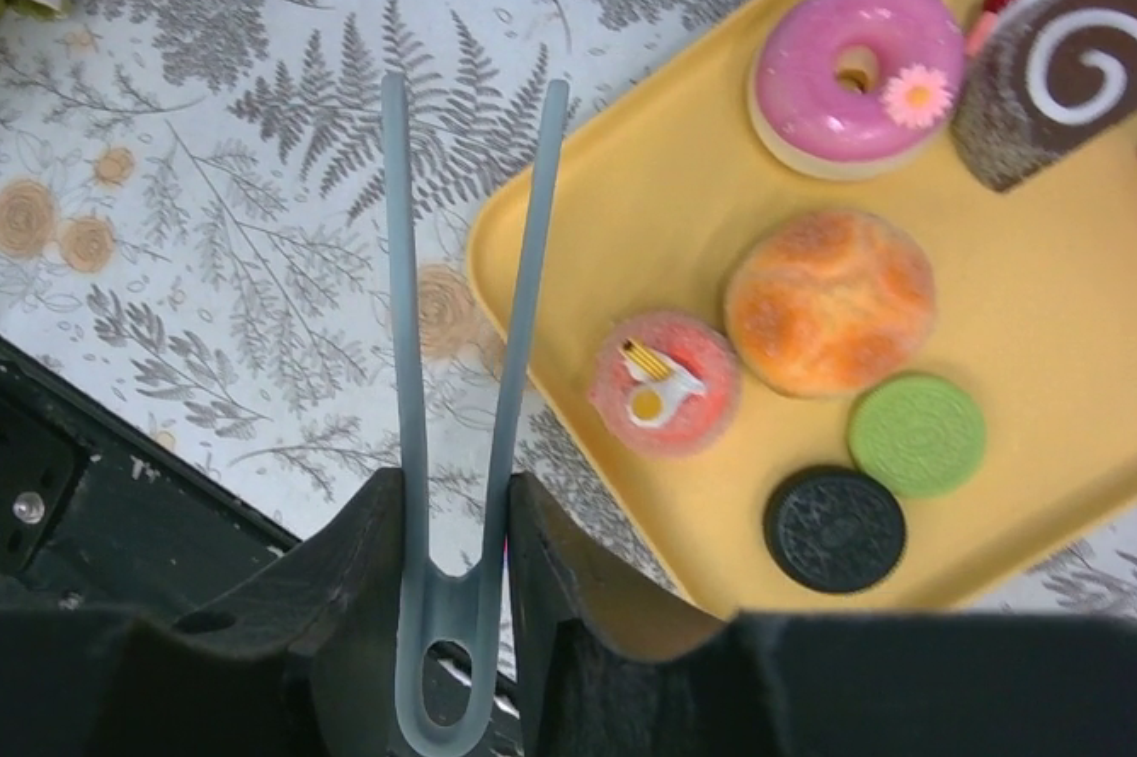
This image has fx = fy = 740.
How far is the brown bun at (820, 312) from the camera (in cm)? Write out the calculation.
Physical size ≈ 6.6 cm
Edge pixels: (748, 365), (915, 244)
Apparent size = √((915 - 748)² + (365 - 244)²) = 206 px
Depth = focal length × physical size / apparent size = 740 × 6.6 / 206 = 23.7 cm
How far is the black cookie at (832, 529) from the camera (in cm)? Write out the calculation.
Physical size ≈ 4.6 cm
Edge pixels: (765, 529), (904, 529)
Apparent size = 904 - 765 = 139 px
Depth = focal length × physical size / apparent size = 740 × 4.6 / 139 = 24.5 cm
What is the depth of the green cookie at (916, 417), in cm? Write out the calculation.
Physical size ≈ 4.3 cm
Edge pixels: (916, 375), (916, 495)
Apparent size = 495 - 375 = 120 px
Depth = focal length × physical size / apparent size = 740 × 4.3 / 120 = 26.5 cm
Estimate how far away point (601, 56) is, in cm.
30.0
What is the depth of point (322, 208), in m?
0.324
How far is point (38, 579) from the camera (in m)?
0.342
